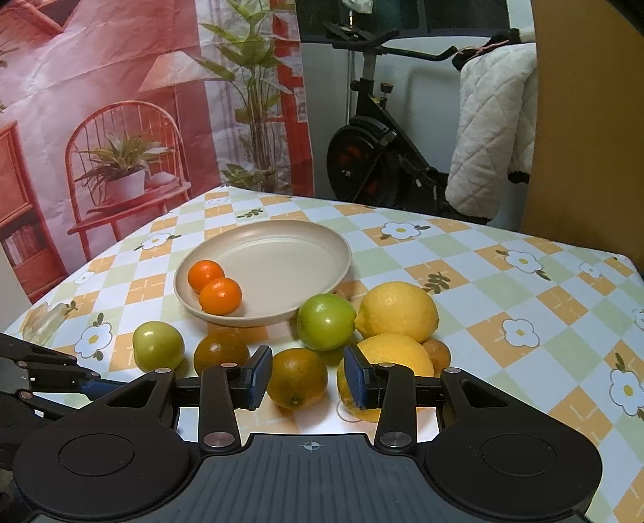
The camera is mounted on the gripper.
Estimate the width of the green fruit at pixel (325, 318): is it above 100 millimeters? No.
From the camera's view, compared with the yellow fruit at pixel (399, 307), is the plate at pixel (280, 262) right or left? Left.
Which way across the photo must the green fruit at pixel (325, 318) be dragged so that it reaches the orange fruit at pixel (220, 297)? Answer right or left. Left.
